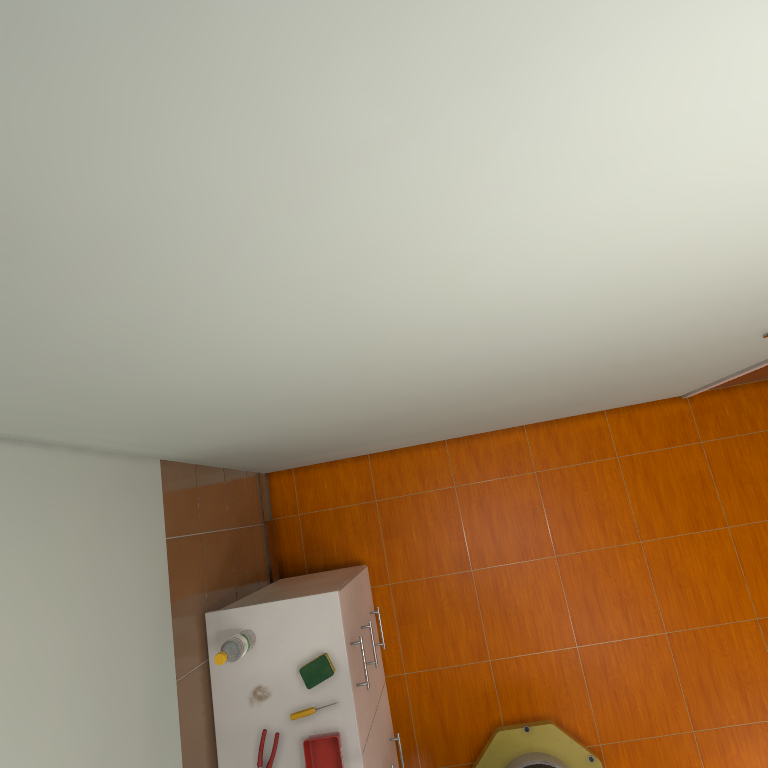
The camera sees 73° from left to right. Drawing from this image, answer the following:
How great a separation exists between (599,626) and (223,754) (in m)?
1.614

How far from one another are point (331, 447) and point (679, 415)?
65.13 inches

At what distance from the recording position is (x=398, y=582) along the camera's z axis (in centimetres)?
244.2

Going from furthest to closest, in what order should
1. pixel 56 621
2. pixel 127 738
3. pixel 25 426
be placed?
pixel 127 738, pixel 56 621, pixel 25 426

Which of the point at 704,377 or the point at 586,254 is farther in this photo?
the point at 704,377

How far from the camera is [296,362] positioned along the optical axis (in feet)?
2.988

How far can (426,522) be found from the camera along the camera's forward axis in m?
2.485

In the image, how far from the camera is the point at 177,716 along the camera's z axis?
4.838ft

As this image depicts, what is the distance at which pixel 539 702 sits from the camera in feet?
7.455

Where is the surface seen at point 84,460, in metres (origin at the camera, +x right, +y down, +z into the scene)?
(-0.745, 0.190, 1.294)

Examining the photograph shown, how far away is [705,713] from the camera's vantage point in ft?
7.205

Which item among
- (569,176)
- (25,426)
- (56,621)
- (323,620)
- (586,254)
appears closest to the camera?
(569,176)

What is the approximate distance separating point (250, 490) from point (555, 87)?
2248 millimetres

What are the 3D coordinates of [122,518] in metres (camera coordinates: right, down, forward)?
(-0.704, 0.362, 1.400)

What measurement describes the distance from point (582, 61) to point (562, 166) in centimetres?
12.2

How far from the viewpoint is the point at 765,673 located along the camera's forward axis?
220.3 centimetres

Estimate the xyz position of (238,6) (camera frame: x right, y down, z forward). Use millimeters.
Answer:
(-78, -202, 278)

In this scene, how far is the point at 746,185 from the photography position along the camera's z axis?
0.570 metres

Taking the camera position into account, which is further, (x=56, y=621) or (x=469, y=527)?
(x=469, y=527)

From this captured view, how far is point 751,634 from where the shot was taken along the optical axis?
2.239 m

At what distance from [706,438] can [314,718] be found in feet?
6.752

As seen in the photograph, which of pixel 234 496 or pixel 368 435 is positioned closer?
pixel 368 435

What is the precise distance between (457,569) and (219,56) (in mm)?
2409
